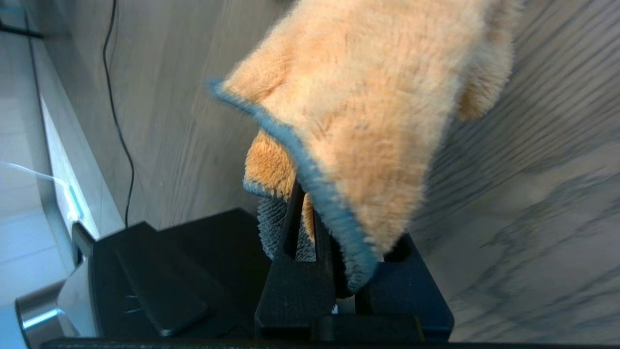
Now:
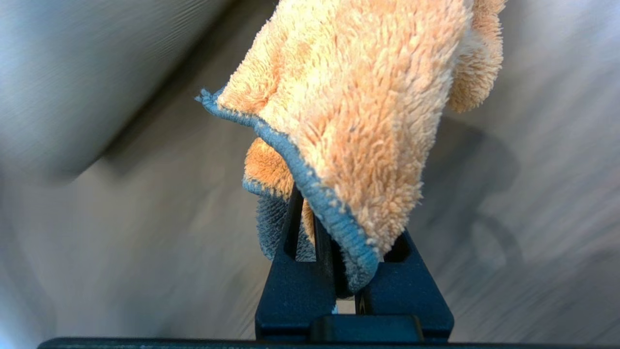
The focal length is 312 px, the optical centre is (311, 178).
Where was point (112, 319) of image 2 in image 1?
[203, 182]
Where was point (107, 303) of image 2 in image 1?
[203, 163]
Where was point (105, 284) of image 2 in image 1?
[210, 140]
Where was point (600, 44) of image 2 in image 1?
out of view
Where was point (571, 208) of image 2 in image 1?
out of view
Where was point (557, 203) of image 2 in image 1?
out of view
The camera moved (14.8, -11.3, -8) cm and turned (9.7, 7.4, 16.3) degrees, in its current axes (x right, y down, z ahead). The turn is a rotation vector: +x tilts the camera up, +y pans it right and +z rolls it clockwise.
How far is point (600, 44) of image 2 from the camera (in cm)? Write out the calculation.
Same point in image 1: out of view, so can't triangulate
Depth by eye: about 13.9 cm
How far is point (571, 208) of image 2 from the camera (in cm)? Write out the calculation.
Same point in image 1: out of view, so can't triangulate
Depth by eye: about 16.5 cm
